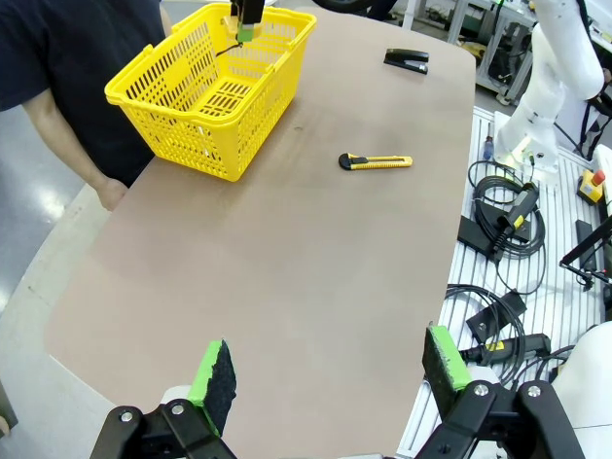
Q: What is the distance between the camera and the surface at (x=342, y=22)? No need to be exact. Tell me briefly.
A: About 95 cm.
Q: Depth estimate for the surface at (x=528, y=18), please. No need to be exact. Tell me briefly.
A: Close to 157 cm.
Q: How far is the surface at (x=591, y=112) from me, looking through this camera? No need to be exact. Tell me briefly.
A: Roughly 166 cm.
